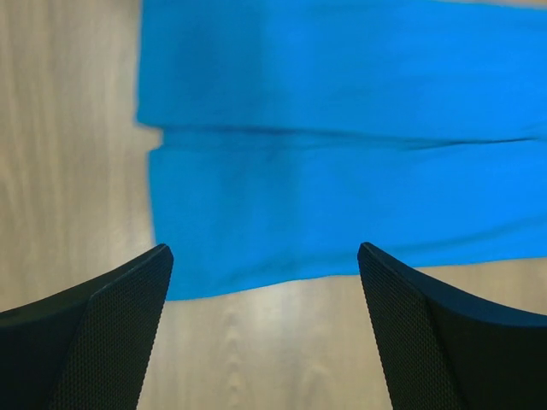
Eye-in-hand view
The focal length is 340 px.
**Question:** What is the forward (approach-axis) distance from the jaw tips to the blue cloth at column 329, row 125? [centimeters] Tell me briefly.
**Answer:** Approx. 13.3cm.

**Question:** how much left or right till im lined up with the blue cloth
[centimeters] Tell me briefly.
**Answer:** Best guess: 4.7cm right.

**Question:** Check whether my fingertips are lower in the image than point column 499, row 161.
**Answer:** Yes.

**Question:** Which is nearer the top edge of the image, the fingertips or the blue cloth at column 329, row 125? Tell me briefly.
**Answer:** The blue cloth at column 329, row 125 is closer to the top edge than the fingertips.

